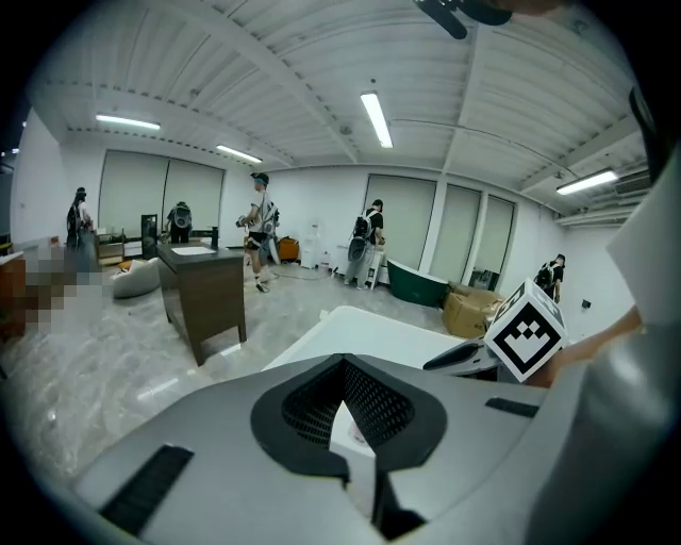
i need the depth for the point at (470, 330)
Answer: Roughly 1.82 meters
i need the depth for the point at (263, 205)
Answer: Roughly 2.01 meters
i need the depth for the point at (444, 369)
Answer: Roughly 0.17 meters
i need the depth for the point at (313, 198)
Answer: Roughly 4.07 meters
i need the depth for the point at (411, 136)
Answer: Roughly 2.15 meters
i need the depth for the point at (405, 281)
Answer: Roughly 2.93 meters
